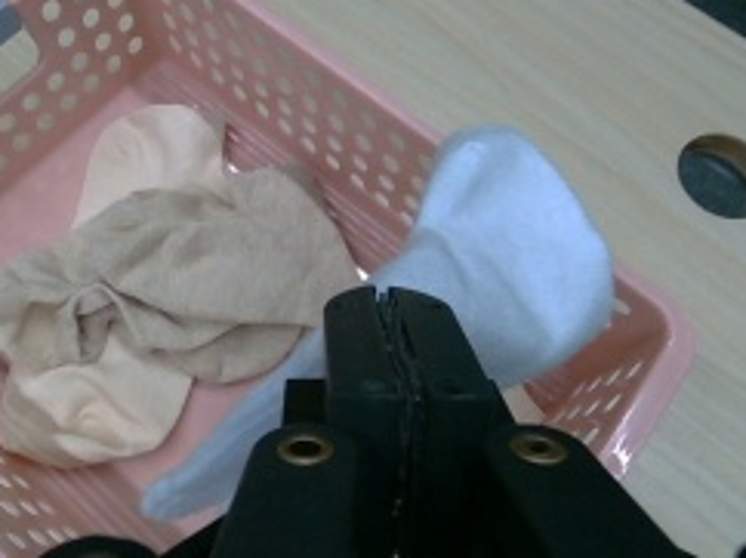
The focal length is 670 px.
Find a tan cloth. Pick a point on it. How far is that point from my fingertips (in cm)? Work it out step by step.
Where the fingertips would meet: at (375, 340), depth: about 11.2 cm
Tan cloth: at (189, 279), depth: about 28.9 cm
Forward = object depth - fingertip depth = 28.9 - 11.2 = 17.7 cm
Right of the fingertips: about -6.6 cm
Down from the fingertips: about -1.6 cm
Straight-line distance = sqrt(forward^2 + right^2 + down^2) = sqrt(17.7^2 + (-6.6)^2 + (-1.6)^2) = 19.0 cm
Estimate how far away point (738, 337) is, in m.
0.32
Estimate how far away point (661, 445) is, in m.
0.30
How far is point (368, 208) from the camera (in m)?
0.32
